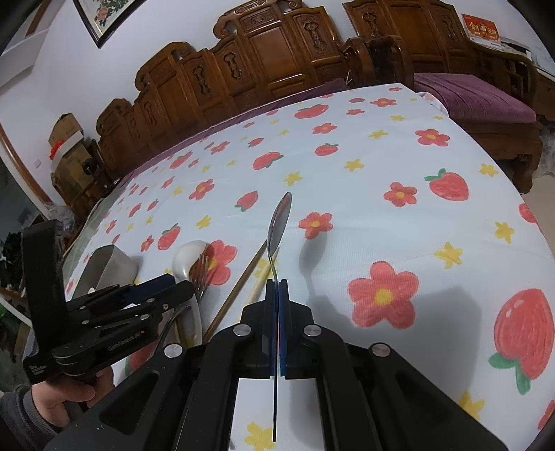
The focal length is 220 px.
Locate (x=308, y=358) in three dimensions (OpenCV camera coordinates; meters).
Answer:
(0.011, 0.047, 0.068)

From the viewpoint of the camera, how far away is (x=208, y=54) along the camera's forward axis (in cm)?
94.8

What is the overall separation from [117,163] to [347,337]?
84.61 inches

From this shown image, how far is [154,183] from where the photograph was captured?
55.0cm

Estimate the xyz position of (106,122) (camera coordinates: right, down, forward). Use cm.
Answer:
(-147.7, -90.9, 130.3)

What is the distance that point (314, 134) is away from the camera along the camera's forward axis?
349 millimetres

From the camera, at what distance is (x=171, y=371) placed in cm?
5.3

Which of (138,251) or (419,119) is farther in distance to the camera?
(138,251)

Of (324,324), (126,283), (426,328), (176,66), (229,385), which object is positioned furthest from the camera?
(176,66)

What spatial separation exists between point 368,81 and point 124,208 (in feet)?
2.651

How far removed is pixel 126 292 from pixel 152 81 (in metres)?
1.552

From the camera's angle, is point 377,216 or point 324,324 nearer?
point 324,324

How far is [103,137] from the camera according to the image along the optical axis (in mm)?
1394

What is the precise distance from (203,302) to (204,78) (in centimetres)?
132.5

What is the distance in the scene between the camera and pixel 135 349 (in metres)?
0.103

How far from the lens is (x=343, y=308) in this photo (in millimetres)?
150

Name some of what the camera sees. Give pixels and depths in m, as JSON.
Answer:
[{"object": "metal spoon", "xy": [279, 220], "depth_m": 0.155}]

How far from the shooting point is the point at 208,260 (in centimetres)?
23.9
